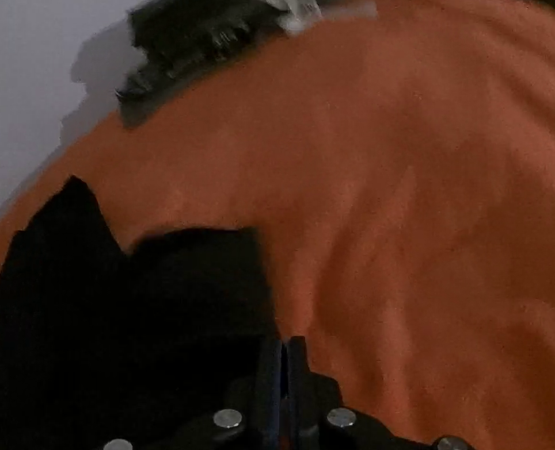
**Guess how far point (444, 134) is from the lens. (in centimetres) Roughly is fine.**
28 centimetres

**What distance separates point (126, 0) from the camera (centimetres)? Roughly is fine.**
68 centimetres

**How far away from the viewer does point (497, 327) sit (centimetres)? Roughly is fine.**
17 centimetres

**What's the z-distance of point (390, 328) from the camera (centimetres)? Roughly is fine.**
20 centimetres

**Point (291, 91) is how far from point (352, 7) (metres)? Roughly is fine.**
0.18 metres

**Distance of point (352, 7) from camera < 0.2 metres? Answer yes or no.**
no

